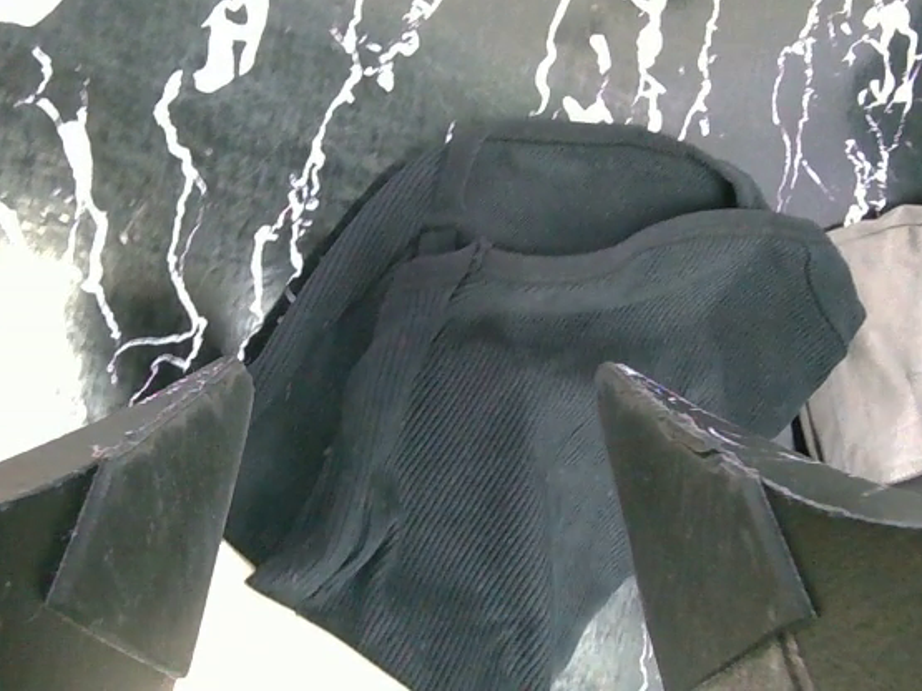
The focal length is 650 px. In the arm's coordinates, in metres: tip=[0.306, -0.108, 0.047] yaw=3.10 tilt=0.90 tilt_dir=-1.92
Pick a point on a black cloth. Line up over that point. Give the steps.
Black cloth: at (426, 507)
Going straight down, the gripper lands at: (397, 370)
Gap right in the picture ≈ 0.009 m
Gap up in the picture ≈ -0.037 m
Picture right, in the arm's axes = (cos(yaw), sin(yaw)) = (cos(3.10), sin(3.10)) = (-0.999, 0.042)
Picture up, in the arm's axes = (-sin(yaw), cos(yaw)) = (-0.042, -0.999)
Move = gap right × picture right + gap up × picture up = 0.009 × (-0.999, 0.042) + (-0.037) × (-0.042, -0.999) = (-0.007, 0.037) m
Goal = tip + move = (0.306, -0.108) + (-0.007, 0.037) = (0.299, -0.071) m
Length of the move = √((-0.007)² + 0.037²) = 0.038 m
Lined up to begin with (within 0.02 m)? 0.038 ≥ 0.02, so no
